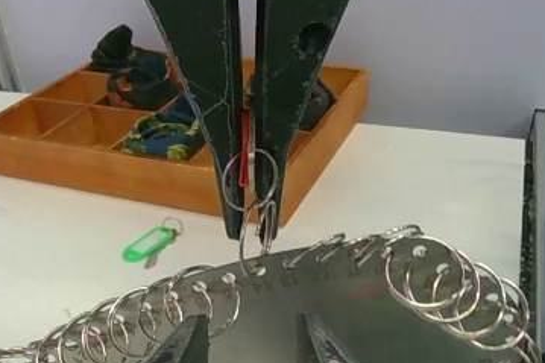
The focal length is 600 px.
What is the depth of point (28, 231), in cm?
53.3
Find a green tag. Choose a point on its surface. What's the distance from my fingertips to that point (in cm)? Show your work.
Where the fingertips would meet: at (250, 326), depth ≈ 14.9 cm
Green tag: at (161, 236), depth ≈ 50.7 cm
Ahead = object depth - fingertip depth = 50.7 - 14.9 = 35.8 cm
Right of the fingertips ≈ -8.1 cm
Down from the fingertips ≈ -3.1 cm
Straight-line distance = √(ahead² + right² + down²) = √(35.8² + (-8.1)² + (-3.1)²) = 36.8 cm
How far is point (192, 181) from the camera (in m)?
0.52
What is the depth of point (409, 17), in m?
0.64
